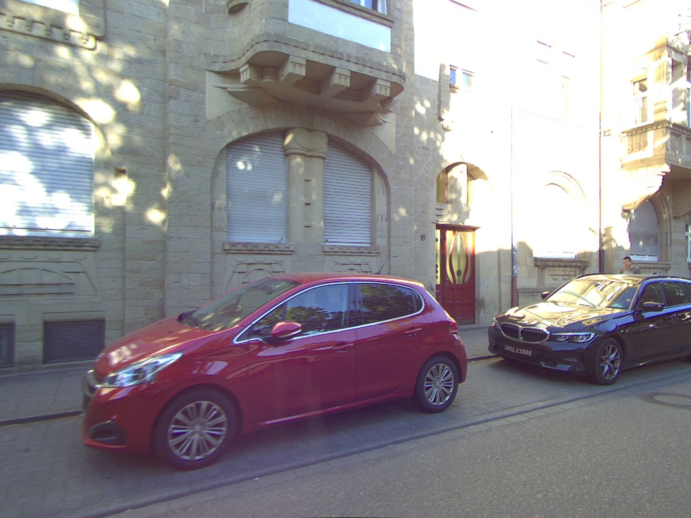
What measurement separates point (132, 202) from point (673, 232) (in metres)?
16.1

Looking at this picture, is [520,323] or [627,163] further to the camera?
[627,163]

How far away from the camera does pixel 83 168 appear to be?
6.37m

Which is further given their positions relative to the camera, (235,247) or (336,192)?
(336,192)

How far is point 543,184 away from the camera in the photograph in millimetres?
11616

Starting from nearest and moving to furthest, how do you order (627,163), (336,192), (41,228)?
(41,228) → (336,192) → (627,163)

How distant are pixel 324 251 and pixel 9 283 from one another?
461 centimetres

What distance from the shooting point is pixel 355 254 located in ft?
26.6

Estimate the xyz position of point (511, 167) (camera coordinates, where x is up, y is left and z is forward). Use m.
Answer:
(2.19, -4.13, 10.50)

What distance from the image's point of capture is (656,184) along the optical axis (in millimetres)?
13486

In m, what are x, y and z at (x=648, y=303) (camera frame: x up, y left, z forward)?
(-0.63, -4.51, 6.20)

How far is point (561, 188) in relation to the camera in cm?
1195

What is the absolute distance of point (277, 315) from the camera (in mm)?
3751

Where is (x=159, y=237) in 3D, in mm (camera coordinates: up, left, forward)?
(313, 2859, 6607)

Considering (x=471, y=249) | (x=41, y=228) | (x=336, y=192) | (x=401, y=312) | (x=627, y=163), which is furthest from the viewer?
(x=627, y=163)

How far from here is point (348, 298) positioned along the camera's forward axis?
4.30 metres

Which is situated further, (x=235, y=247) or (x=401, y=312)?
(x=235, y=247)

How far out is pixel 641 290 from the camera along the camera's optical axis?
21.7 ft

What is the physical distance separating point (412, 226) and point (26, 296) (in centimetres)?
666

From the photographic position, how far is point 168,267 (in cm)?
639

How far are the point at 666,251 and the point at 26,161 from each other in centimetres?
1695

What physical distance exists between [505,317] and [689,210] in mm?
13633

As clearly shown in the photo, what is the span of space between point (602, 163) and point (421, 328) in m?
10.8
